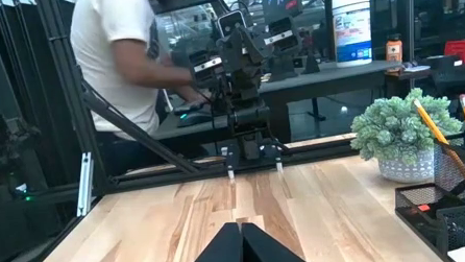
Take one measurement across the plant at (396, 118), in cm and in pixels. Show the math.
Real size: about 9.9 cm
Opposite edges: (382, 99), (420, 150)
Size in pixels = sqrt((420 - 382)^2 + (150 - 99)^2) = 64 px
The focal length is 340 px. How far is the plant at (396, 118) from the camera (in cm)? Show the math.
Depth = focal length * real size / size in pixels = 340 * 9.9 / 64 = 52.6 cm
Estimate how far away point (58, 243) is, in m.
0.589
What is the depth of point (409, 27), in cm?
259.6
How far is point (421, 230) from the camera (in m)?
0.403
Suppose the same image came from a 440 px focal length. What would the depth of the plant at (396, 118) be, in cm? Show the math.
Depth = focal length * real size / size in pixels = 440 * 9.9 / 64 = 68.1 cm
